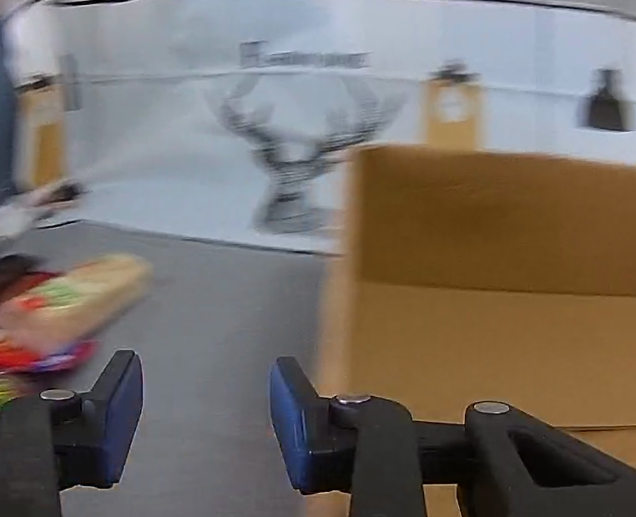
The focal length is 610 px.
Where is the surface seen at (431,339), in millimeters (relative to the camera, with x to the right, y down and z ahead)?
(72, 51, 390)

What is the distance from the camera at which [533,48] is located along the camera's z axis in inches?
23.21

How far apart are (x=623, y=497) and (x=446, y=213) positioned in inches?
13.75

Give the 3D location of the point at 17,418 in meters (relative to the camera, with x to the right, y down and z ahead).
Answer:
(-0.043, 0.024, 0.081)

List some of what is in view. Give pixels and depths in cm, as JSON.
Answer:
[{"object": "cardboard box", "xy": [588, 296], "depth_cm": 43.2}]

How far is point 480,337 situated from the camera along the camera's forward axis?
0.393 metres

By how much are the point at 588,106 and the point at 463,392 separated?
38.5 cm

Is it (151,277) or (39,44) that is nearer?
(151,277)

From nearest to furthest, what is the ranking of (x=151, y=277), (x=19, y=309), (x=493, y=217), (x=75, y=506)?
(x=75, y=506)
(x=19, y=309)
(x=493, y=217)
(x=151, y=277)

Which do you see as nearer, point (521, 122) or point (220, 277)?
point (220, 277)

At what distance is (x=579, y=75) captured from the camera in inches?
23.11

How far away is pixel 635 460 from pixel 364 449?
0.958 feet

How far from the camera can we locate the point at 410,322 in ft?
1.323

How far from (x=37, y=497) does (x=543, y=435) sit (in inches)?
2.81

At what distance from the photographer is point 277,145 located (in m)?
0.617

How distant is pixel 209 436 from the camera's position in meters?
0.343

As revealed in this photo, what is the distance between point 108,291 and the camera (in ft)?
1.351

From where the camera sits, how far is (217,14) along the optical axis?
2.007 ft
